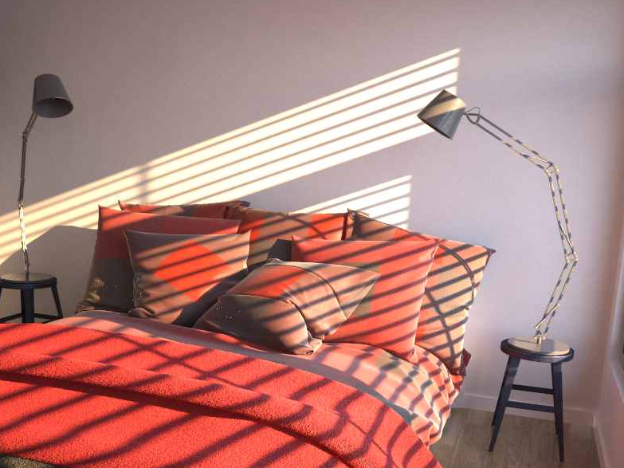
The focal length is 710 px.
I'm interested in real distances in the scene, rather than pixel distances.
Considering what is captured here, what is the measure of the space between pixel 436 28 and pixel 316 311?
5.41ft

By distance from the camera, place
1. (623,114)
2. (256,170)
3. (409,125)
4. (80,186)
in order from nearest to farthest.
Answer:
(623,114) → (409,125) → (256,170) → (80,186)

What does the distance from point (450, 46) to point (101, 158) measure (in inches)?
83.4

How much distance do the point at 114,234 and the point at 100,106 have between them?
3.40 ft

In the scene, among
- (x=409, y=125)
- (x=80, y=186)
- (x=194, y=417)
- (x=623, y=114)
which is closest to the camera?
(x=194, y=417)

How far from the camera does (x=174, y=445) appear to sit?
1851mm

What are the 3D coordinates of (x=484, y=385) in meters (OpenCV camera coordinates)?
(0.93, 0.81, 3.70)

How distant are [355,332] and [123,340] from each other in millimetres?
1011

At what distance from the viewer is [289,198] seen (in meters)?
3.96

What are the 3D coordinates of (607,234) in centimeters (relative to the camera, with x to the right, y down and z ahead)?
(147, 0, 345)

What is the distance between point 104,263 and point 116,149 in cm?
98

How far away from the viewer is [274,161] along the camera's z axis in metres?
3.97

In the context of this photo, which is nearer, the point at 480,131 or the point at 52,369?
the point at 52,369

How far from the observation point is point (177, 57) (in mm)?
4095

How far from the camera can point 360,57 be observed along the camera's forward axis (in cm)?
377

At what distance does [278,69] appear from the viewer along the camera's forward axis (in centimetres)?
391

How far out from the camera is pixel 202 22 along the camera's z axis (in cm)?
403

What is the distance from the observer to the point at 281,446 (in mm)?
1856

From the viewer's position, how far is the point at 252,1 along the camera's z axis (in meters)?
3.93

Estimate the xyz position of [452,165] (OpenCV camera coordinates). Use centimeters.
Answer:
(73, -35, 366)

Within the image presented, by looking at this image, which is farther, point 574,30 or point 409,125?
point 409,125

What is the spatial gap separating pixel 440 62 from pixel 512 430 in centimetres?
189

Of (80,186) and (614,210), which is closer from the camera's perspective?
(614,210)
